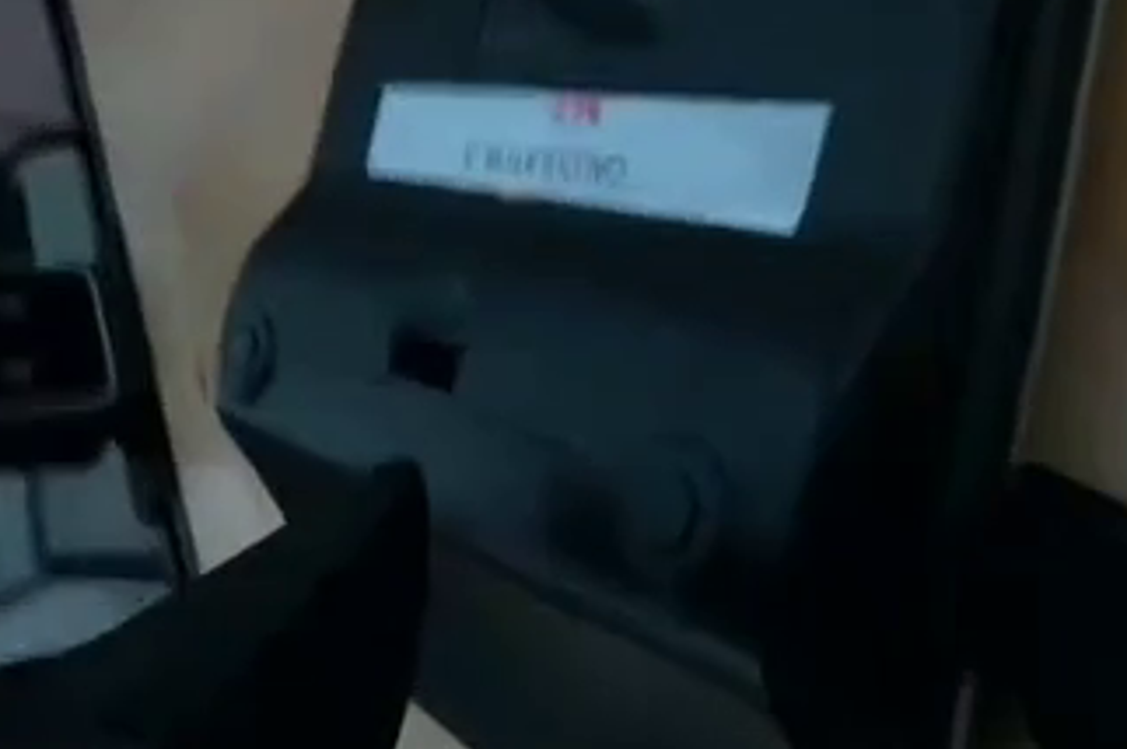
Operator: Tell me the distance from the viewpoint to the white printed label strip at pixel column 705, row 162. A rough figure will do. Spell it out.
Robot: eleven centimetres
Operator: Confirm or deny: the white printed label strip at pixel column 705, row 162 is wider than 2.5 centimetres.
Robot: no
